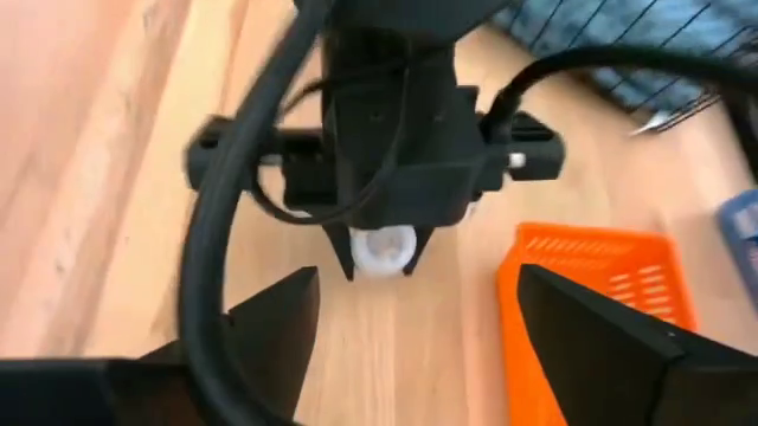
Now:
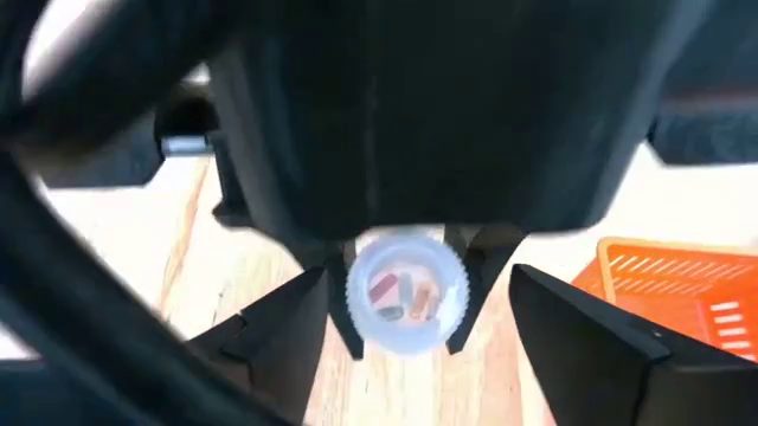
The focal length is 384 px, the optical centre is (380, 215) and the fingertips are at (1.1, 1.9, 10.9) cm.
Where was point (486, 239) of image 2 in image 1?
[423, 227]
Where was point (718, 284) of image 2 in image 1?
[613, 260]
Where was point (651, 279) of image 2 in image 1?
[563, 257]
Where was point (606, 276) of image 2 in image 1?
[522, 252]
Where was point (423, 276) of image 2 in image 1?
[394, 239]
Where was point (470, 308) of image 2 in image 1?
[416, 251]
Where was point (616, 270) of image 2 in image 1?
[532, 250]
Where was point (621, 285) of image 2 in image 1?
[541, 262]
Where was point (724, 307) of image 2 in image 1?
[619, 278]
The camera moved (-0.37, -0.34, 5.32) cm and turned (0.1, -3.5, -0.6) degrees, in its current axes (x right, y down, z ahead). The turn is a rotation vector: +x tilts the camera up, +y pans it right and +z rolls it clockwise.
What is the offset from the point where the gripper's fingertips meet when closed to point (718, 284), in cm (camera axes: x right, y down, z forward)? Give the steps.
In image 1: (613, 260)
Lens distortion: small
With the camera's turn undone = (613, 260) rotated by (-0.1, 3.5, 0.6) degrees = (646, 265)
Disparity in x = 646 - 718 = -72 px
Pixels from centre = 646 - 380 = 266 px
Depth = (focal length * move right - pixels from centre * move ahead) / disparity = (384 * (-0.37) - 266 * 5.32) / (-72) = (-142.08 - 1415.12) / (-72) = -1557.2 / (-72) = 21.6 cm
Right of the camera ≈ 19.2 cm
Down from the camera ≈ 3.9 cm
From the fingertips = (right, down, depth) - fingertips = (19.2, 3.9, 21.6) - (1.1, 1.9, 10.9) = (18.1, 2.0, 10.7) cm
Would closing now pinch that exact spot? no
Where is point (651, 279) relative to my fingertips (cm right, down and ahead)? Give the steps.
In image 1: (563, 257)
Lens distortion: small
With the camera's turn undone = (563, 257) rotated by (-0.1, 3.5, 0.6) degrees = (592, 261)
Disparity in x = 592 - 651 = -59 px
Pixels from centre = 592 - 380 = 212 px
Depth = (focal length * move right - pixels from centre * move ahead) / disparity = (384 * (-0.37) - 212 * 5.32) / (-59) = (-142.08 - 1127.84) / (-59) = -1269.92 / (-59) = 21.5 cm
Right of the camera ≈ 15.4 cm
Down from the camera ≈ 3.6 cm
From the fingertips = (right, down, depth) - fingertips = (15.4, 3.6, 21.5) - (1.1, 1.9, 10.9) = (14.3, 1.7, 10.6) cm
Would closing now pinch that exact spot? no
